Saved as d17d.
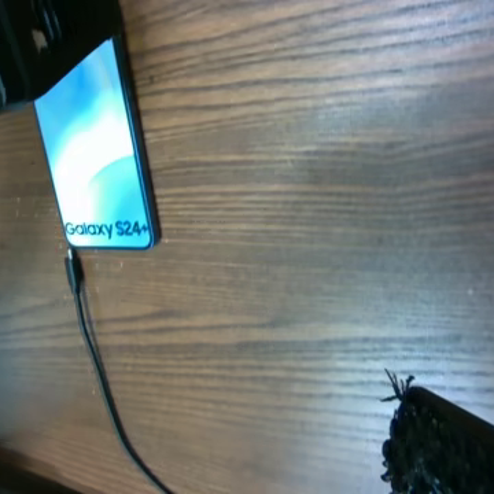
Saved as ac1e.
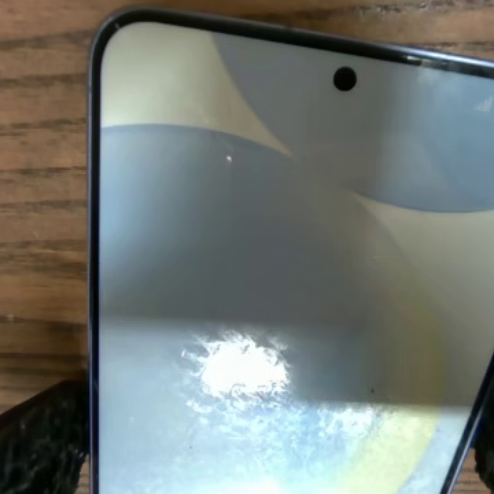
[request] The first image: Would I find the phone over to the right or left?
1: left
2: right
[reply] 1: left
